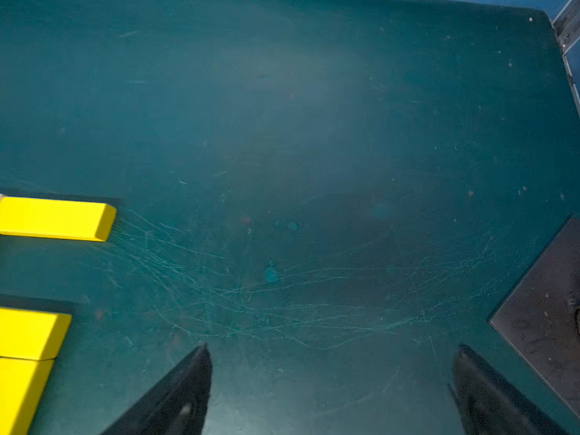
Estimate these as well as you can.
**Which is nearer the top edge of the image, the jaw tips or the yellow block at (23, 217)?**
The yellow block at (23, 217)

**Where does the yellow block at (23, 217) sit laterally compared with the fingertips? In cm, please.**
Left by 26.9 cm

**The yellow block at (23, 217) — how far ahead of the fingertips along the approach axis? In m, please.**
About 0.145 m

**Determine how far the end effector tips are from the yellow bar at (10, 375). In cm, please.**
About 25.6 cm

